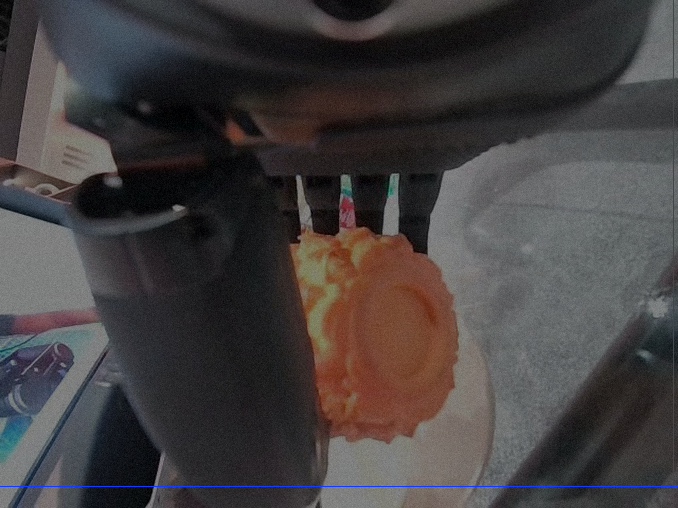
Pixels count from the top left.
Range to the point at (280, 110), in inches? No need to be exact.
The camera is 2 inches from the point at (280, 110).
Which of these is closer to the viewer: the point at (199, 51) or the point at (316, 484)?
The point at (199, 51), by the look of it.
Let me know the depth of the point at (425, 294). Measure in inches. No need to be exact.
Roughly 5 inches.
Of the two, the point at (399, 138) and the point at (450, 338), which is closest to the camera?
The point at (399, 138) is closer to the camera.
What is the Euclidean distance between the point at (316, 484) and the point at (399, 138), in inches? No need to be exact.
approx 3 inches
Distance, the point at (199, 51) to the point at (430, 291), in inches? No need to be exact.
That's roughly 4 inches.
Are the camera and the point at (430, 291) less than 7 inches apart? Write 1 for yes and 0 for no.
1
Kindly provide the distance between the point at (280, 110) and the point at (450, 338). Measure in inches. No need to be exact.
That's roughly 4 inches.
